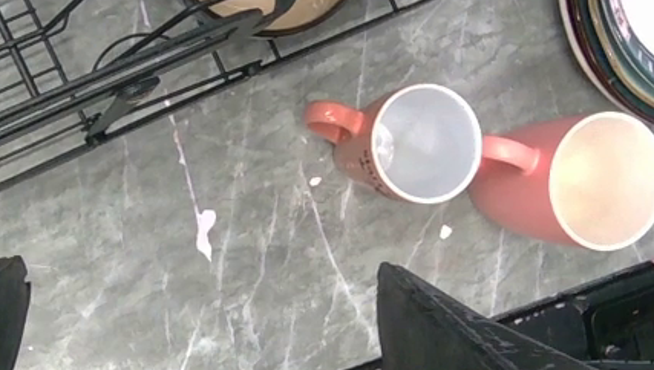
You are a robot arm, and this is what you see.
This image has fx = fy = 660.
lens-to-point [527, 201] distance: 42.4 centimetres
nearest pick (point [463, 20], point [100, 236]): point [100, 236]
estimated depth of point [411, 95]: 39.4 centimetres
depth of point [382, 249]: 47.7 centimetres
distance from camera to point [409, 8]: 47.8 centimetres
